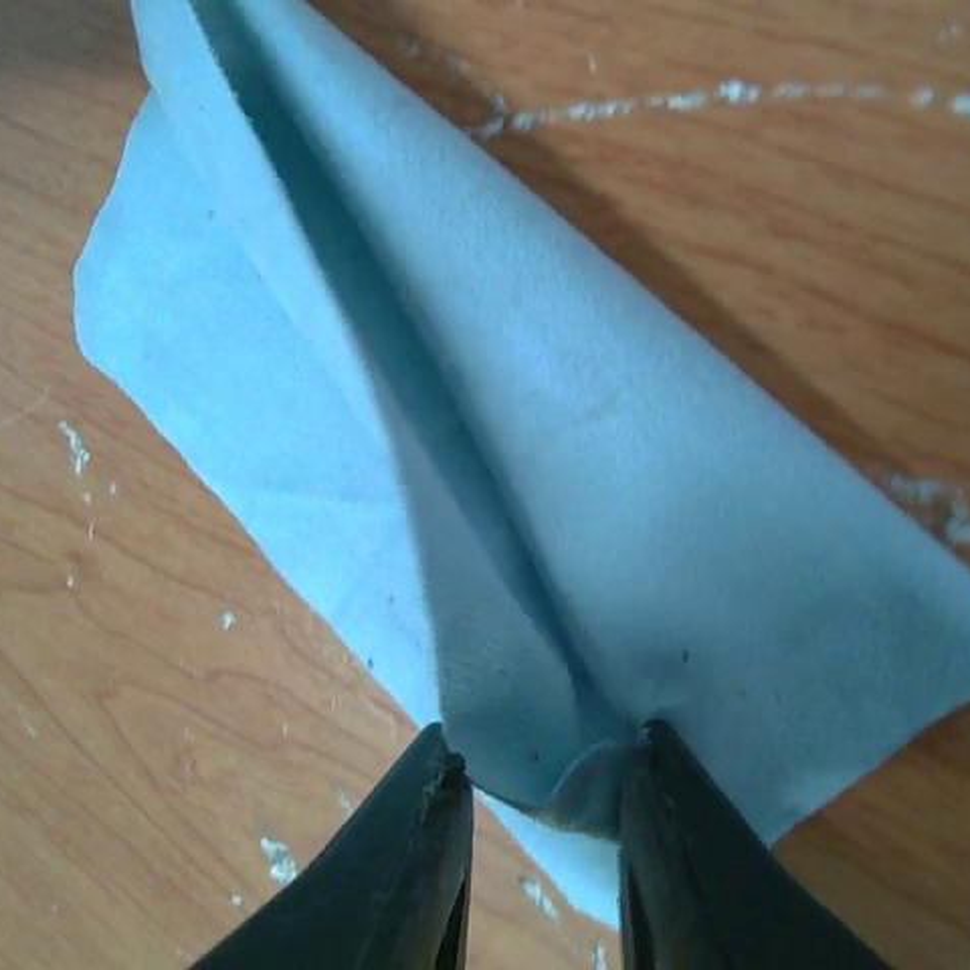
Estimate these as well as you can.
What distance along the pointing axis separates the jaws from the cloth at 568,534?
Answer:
11 mm
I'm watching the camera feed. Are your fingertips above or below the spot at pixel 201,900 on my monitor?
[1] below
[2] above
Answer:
2
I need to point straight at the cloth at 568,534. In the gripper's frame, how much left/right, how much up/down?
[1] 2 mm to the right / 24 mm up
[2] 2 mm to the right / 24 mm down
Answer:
1
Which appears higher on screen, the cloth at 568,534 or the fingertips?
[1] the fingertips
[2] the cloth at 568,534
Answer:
2
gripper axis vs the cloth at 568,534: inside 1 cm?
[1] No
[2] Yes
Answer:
1
